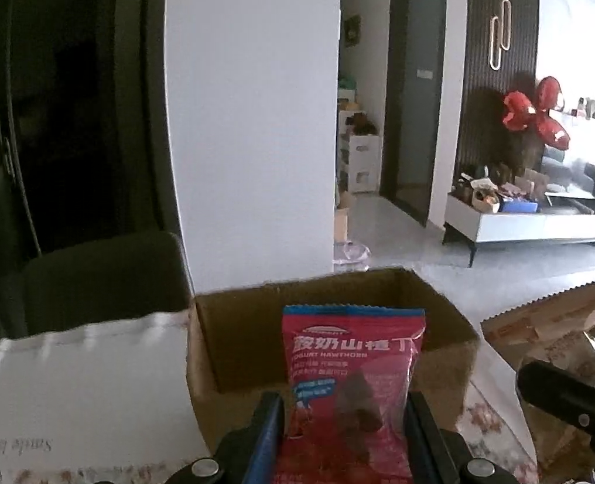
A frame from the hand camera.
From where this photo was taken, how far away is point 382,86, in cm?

Somewhere near 323.1 cm.

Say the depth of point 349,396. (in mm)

About 112 mm.

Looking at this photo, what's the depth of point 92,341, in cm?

The camera is 51.0 cm from point 92,341.

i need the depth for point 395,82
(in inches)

Somewhere near 121.5 in.

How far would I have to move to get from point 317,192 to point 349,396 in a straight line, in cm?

It comes to 129.2 cm.

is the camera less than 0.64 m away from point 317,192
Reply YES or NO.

NO.

